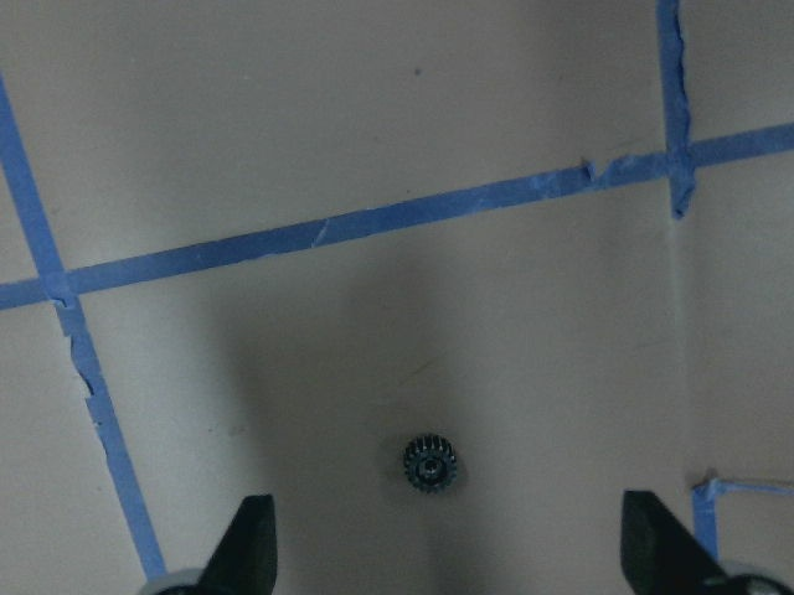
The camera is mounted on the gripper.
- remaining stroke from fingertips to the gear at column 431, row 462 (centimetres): 7.9
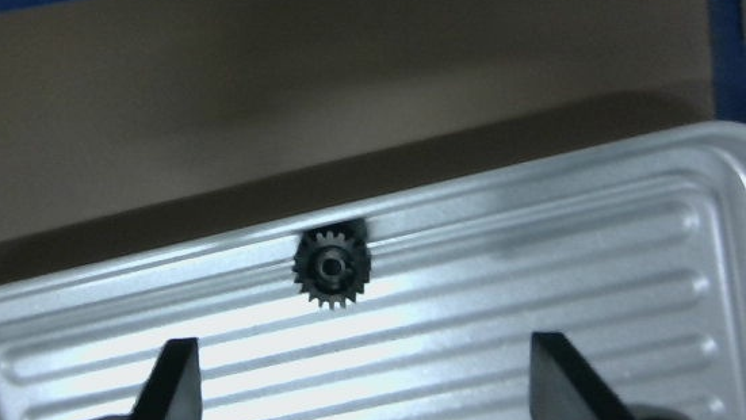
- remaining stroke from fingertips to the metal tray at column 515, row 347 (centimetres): 2.5
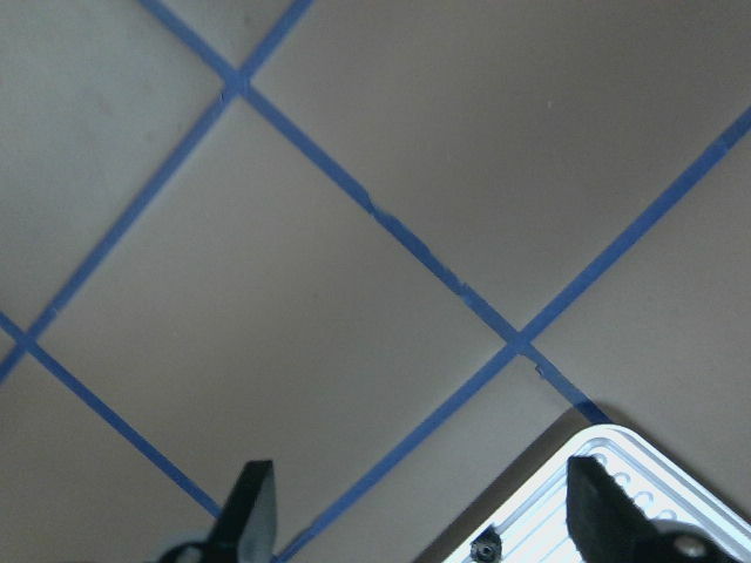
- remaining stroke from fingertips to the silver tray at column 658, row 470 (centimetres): 17.9
